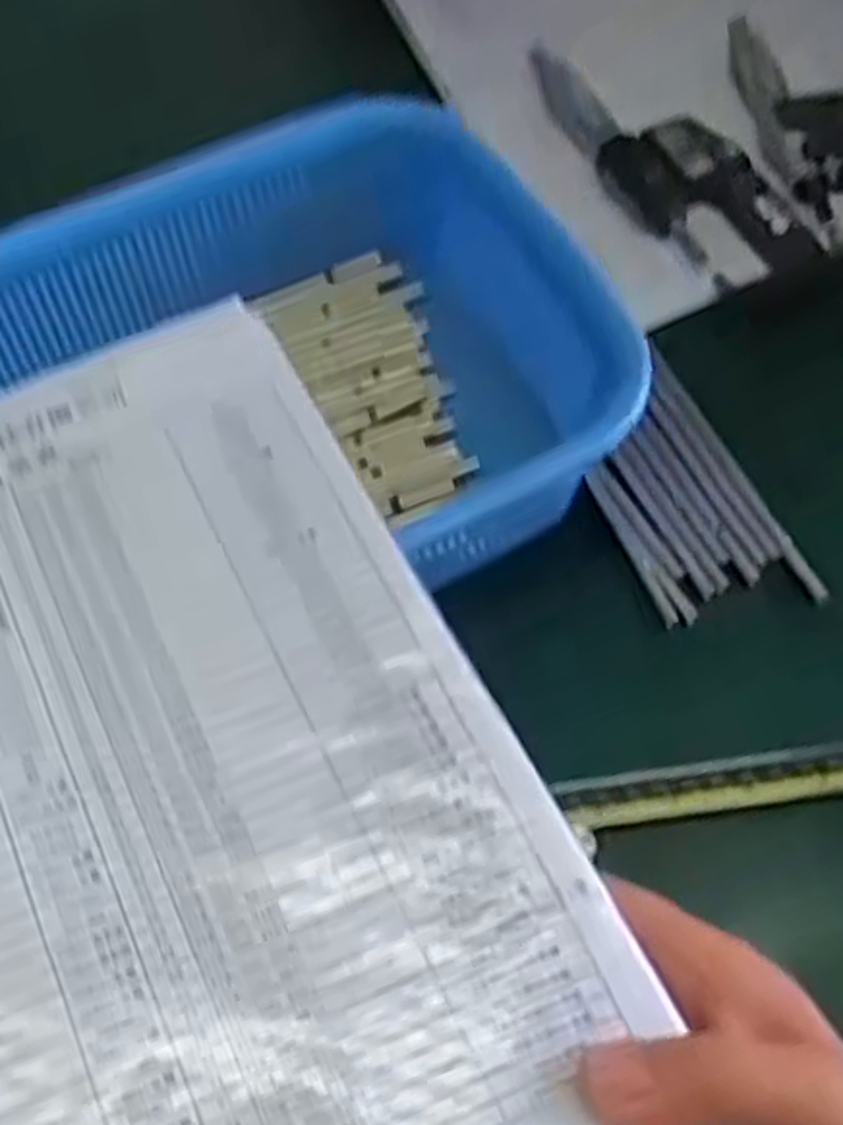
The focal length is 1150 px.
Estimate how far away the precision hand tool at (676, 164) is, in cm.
51.5
